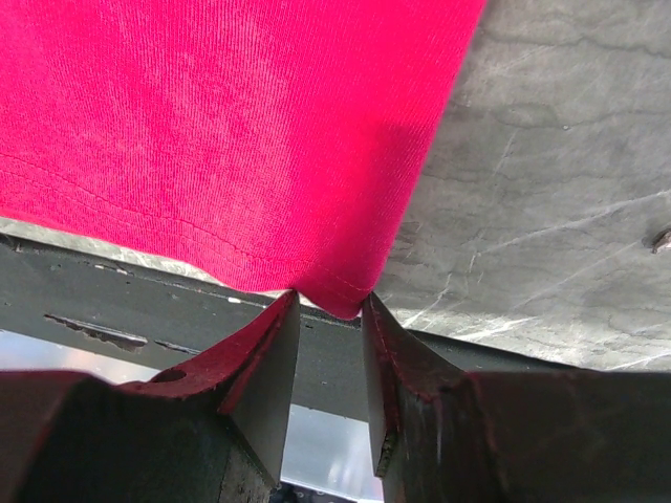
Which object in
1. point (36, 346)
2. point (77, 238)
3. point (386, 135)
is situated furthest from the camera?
point (36, 346)

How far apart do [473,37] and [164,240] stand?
0.112 m

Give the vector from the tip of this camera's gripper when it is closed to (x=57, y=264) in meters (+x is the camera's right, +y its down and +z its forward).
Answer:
(-0.128, -0.012, 0.040)

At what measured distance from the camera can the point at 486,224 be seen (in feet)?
0.351

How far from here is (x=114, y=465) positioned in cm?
3.8

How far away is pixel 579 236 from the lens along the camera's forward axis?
0.336 feet

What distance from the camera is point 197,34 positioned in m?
0.080

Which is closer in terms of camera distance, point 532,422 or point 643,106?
point 532,422

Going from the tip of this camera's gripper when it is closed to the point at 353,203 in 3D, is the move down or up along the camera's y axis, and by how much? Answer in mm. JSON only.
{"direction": "up", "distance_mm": 30}

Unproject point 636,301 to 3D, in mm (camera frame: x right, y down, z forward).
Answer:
(83, 15, 116)

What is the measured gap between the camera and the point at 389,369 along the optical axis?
0.262 feet

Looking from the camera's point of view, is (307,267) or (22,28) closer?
(22,28)

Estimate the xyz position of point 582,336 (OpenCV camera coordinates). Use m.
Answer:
(0.079, 0.029, 0.136)

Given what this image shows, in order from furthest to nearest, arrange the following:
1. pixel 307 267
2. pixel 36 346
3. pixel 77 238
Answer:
1. pixel 36 346
2. pixel 77 238
3. pixel 307 267

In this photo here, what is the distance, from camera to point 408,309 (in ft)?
0.490

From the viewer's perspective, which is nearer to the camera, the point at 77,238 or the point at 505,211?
the point at 505,211

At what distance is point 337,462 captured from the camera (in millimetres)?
378

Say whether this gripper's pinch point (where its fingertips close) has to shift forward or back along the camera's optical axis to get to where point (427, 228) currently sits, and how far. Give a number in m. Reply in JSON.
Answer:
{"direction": "back", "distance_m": 0.035}

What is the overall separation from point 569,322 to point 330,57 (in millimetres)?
110

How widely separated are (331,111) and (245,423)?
0.207ft

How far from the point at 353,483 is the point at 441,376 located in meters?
0.439

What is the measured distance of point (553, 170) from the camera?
8.9 cm

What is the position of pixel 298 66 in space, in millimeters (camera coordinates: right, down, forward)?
(-9, -36, 81)

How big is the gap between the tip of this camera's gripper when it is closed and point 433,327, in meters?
0.041

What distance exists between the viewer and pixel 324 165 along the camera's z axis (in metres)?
0.099

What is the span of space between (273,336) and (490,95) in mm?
71

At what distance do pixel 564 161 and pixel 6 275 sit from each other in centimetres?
25.3
